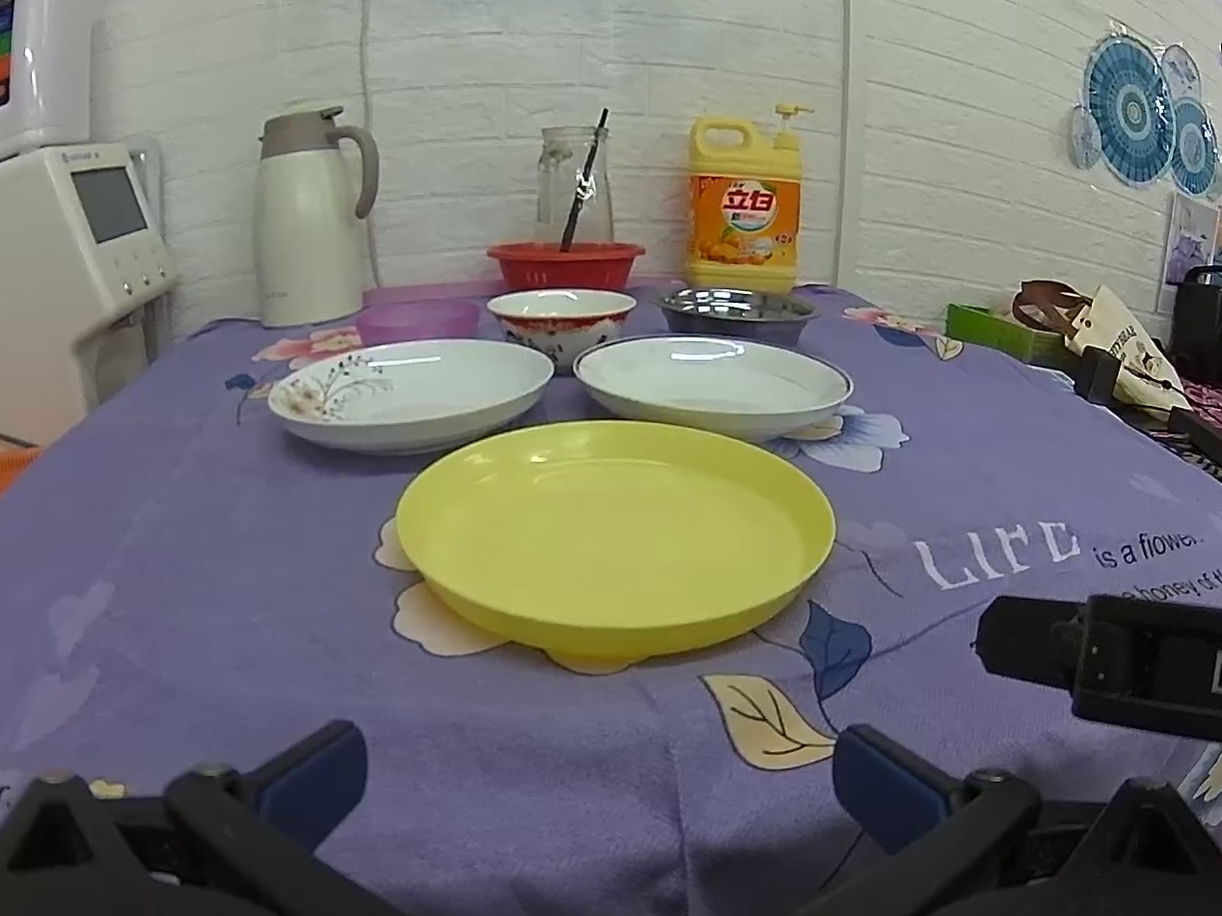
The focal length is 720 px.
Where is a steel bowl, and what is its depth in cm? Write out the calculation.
Position in the image: (769, 325)
Endpoints: (658, 304), (806, 323)
Size in pixels = sqrt((806 - 658)^2 + (323 - 304)^2) = 149 px
Actual size: about 11.7 cm
Depth = focal length * actual size / size in pixels = 720 * 11.7 / 149 = 56.5 cm
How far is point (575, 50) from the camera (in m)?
0.77
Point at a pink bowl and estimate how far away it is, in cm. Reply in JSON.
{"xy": [372, 321], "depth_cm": 54.4}
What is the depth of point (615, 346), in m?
0.48
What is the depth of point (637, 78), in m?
0.80
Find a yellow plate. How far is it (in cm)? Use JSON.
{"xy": [613, 538], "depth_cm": 30.6}
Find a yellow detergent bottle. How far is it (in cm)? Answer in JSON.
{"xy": [742, 242], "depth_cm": 83.0}
